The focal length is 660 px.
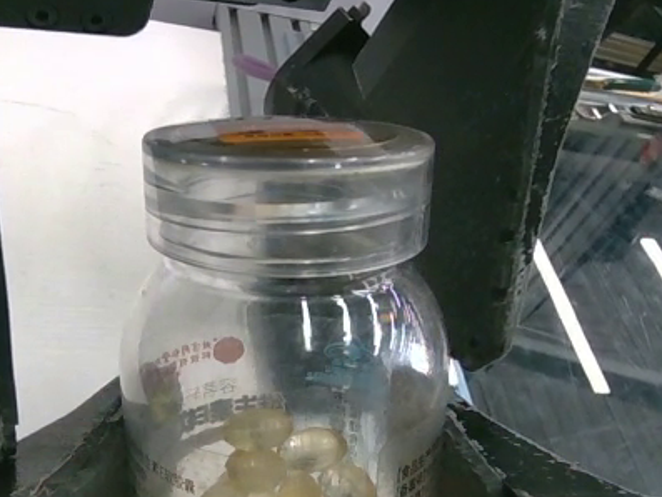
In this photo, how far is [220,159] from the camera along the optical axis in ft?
0.242

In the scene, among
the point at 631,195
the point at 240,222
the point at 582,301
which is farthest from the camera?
the point at 631,195

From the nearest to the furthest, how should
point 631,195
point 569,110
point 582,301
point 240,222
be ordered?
point 240,222 → point 569,110 → point 582,301 → point 631,195

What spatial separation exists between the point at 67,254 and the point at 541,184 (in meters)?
0.303

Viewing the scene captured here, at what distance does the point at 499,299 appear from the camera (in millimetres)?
118

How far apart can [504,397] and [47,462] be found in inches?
13.60

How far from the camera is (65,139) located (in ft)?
1.373

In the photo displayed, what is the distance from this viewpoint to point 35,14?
0.121 meters

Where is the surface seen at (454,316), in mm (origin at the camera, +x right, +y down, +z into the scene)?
(24, 13, 127)

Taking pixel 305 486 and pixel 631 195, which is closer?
pixel 305 486

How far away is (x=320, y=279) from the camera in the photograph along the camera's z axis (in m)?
0.080

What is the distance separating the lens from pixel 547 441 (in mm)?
380

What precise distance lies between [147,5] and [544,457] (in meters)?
0.107

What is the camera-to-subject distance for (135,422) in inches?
3.58

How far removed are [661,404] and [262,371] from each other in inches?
16.61

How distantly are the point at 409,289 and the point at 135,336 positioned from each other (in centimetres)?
4.0

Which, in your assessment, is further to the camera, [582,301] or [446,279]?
[582,301]

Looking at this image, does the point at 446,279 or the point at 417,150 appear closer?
the point at 417,150

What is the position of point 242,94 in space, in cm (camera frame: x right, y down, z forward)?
(-6.9, -11.9, 51.6)

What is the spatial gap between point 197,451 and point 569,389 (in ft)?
1.228

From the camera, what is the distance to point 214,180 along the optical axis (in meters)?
0.075

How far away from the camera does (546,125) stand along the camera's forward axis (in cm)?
11.3

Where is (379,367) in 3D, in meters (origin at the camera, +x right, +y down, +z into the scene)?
(0.006, 0.016, 0.085)
